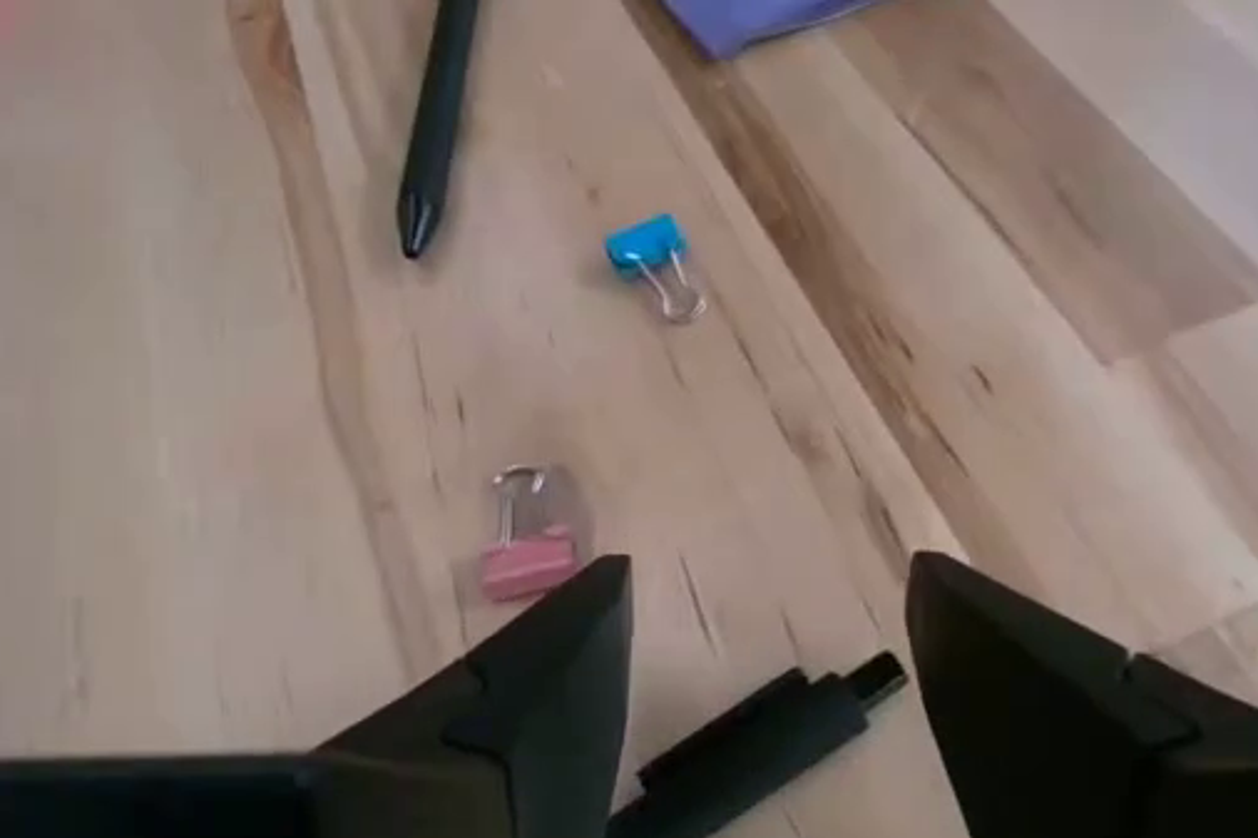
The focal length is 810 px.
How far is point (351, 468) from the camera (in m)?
0.152
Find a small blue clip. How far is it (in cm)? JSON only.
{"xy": [645, 247], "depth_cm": 16.8}
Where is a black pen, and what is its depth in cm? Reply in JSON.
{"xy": [423, 190], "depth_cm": 17.9}
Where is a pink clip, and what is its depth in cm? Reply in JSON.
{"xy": [528, 563], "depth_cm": 13.8}
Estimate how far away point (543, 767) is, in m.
0.065
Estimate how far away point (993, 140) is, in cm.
18.7
